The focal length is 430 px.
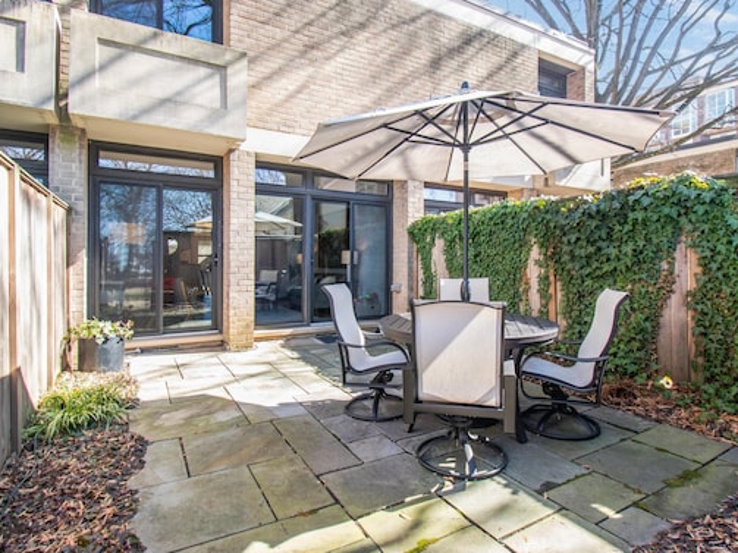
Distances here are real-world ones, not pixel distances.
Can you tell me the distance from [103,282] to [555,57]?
10395mm

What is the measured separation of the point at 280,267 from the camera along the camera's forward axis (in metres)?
7.31

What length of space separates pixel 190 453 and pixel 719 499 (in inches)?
129

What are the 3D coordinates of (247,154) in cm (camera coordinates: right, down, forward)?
(-180, -180, 659)

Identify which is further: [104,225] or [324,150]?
[104,225]

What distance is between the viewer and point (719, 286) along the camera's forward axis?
3.48 m

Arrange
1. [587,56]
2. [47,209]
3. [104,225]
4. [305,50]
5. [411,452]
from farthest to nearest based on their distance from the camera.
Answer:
[587,56] > [305,50] > [104,225] > [47,209] > [411,452]

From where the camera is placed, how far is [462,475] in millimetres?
2583

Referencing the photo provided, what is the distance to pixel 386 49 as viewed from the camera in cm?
802

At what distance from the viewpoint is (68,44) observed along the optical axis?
5632mm

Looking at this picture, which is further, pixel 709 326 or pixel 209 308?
pixel 209 308

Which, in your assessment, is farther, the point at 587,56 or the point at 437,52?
the point at 587,56

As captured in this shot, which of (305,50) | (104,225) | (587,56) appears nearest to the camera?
(104,225)

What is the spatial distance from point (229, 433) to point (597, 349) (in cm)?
290

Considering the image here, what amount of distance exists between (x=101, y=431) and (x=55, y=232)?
7.83ft

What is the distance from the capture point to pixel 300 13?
7235mm

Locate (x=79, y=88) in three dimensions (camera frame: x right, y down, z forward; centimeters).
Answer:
(-329, -214, 518)

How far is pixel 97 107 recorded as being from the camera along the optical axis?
206 inches

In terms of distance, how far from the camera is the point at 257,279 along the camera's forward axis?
7.16m

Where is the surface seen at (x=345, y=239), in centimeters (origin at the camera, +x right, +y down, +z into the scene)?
(-41, -65, 784)

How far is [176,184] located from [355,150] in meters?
3.45

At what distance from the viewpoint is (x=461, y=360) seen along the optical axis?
2.54 metres

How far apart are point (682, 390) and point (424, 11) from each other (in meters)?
7.93
